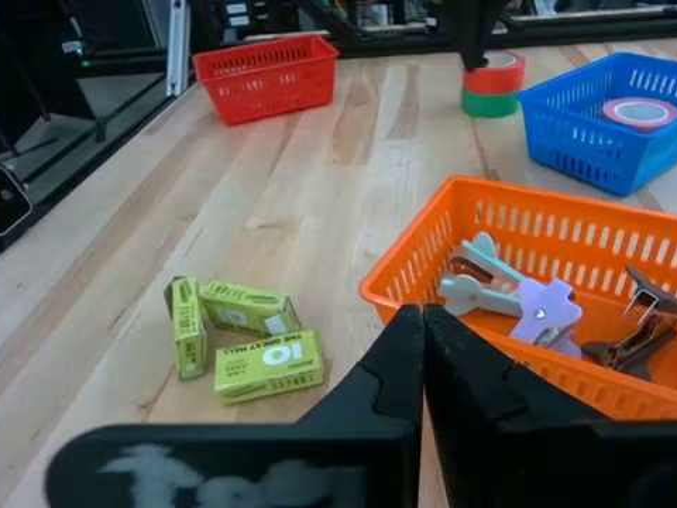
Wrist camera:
Which side edge, right or left, would the red tape roll at (497, 78) leave the frame through if it took the longest horizontal path out? -> Left.
If the camera had to face away from the blue basket at (612, 155), which way would it rotate, left or right? -> Left.
Counting objects from the left edge of the photo, would the red tape roll at (497, 78) be counted before the pink tape roll at (645, 113)? -> Yes.
